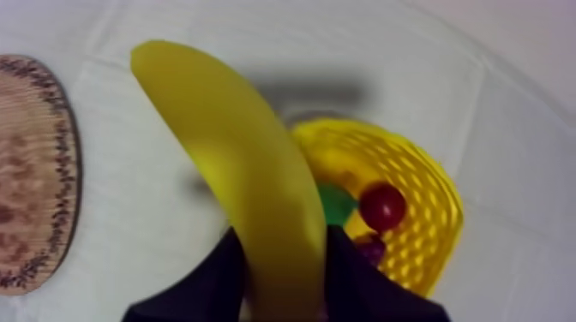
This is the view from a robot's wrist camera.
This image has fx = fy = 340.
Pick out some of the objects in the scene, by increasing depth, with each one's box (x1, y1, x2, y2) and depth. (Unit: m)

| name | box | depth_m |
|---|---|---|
| green plastic object | [318, 183, 357, 226] | 0.291 |
| round wooden board | [0, 55, 81, 295] | 0.295 |
| red ball | [358, 183, 406, 233] | 0.307 |
| yellow plastic basket | [292, 119, 463, 296] | 0.315 |

